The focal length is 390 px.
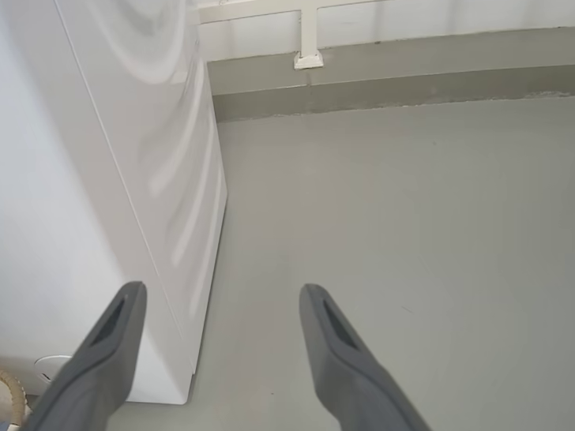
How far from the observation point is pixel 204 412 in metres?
0.443

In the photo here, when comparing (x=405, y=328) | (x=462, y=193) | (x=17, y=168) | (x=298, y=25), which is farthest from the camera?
(x=298, y=25)

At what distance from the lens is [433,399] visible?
1.505 ft

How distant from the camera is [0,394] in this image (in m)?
0.347

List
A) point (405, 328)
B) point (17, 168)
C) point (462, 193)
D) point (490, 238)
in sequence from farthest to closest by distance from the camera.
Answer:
point (462, 193), point (490, 238), point (405, 328), point (17, 168)

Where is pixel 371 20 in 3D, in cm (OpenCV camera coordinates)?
(21.6, -51.6, 111.5)

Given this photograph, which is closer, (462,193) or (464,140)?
(462,193)

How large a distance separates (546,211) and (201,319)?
0.559 metres

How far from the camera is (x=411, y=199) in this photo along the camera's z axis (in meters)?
0.731

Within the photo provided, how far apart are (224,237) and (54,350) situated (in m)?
0.361

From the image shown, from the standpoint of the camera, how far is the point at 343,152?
865mm

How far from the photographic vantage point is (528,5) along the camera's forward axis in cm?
110.6

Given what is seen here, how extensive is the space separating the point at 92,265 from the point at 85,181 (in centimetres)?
7.2

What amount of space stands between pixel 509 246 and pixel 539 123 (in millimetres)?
400

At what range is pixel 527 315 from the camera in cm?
54.2

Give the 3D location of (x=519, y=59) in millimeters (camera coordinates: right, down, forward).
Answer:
(509, -347, 986)

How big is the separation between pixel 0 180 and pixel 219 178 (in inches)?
18.17

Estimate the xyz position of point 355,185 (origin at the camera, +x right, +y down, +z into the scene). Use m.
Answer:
(0.121, -0.055, 0.771)

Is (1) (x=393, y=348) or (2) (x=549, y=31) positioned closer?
(1) (x=393, y=348)

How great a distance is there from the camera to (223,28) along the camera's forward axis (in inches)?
40.72

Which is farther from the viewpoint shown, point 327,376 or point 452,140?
point 452,140

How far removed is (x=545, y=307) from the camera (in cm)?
54.9

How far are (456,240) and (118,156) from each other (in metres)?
0.537
